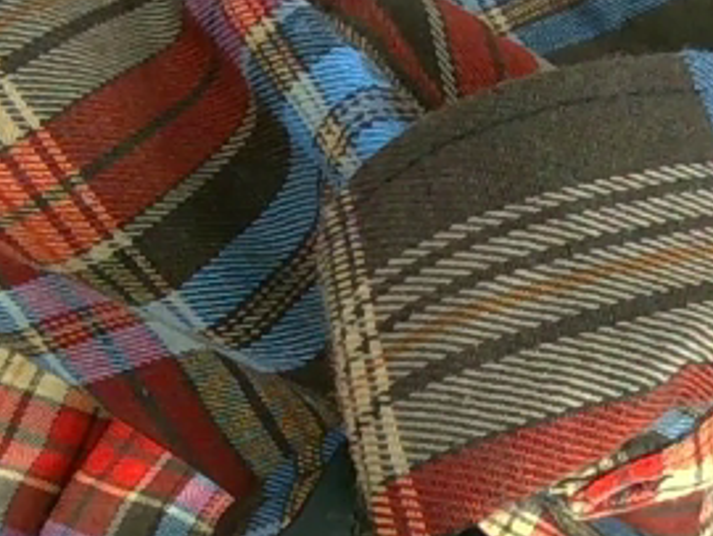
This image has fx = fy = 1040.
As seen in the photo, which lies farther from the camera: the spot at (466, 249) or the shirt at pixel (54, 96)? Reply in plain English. Ranking the spot at (466, 249) and the shirt at pixel (54, 96) by depth, the farther comes out as the shirt at pixel (54, 96).
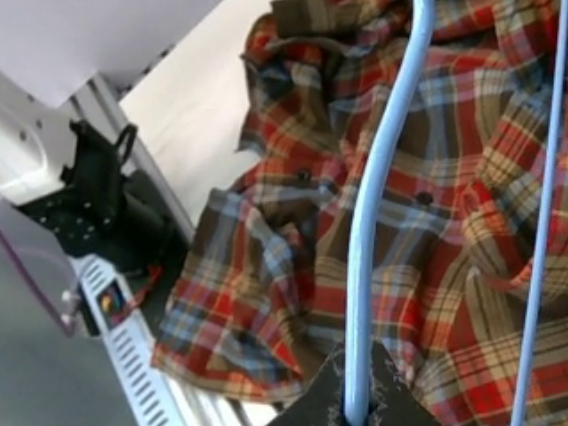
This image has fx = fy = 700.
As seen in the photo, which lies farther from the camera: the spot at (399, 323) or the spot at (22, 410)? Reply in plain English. Ranking the spot at (399, 323) and the spot at (22, 410) by depth, the farther comes out as the spot at (22, 410).
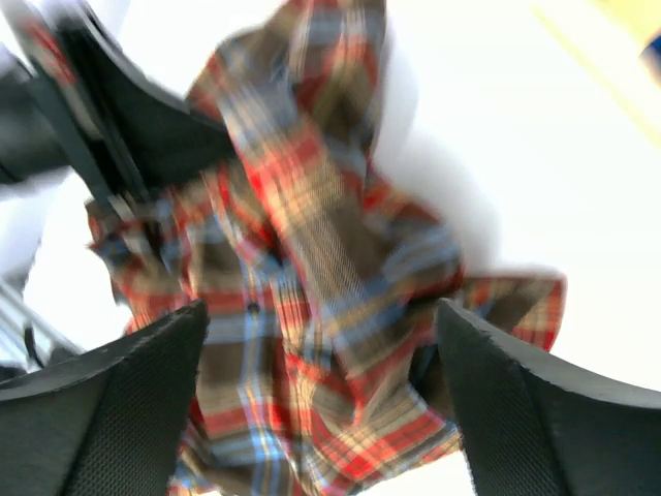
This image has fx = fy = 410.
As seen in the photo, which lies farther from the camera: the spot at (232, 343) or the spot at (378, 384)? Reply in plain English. Ranking the spot at (232, 343) and the spot at (378, 384) by depth, the farther comes out as the spot at (232, 343).
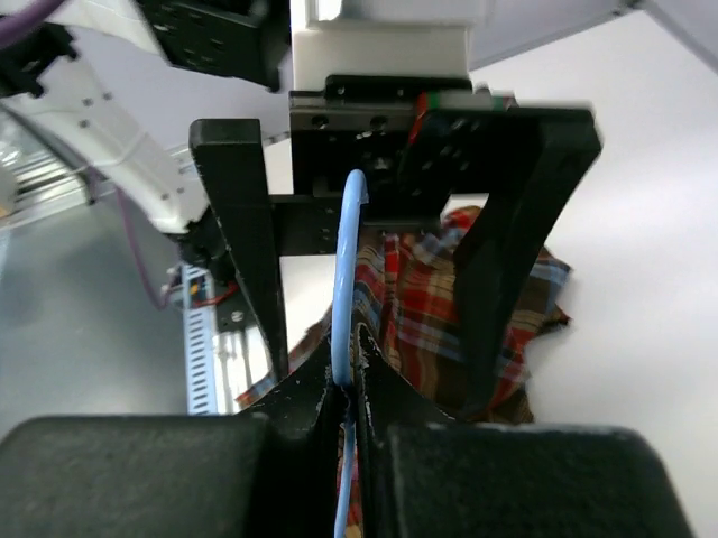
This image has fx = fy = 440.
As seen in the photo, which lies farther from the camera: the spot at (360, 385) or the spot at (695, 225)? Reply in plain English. Ranking the spot at (360, 385) and the spot at (695, 225) by depth, the farther comes out as the spot at (695, 225).
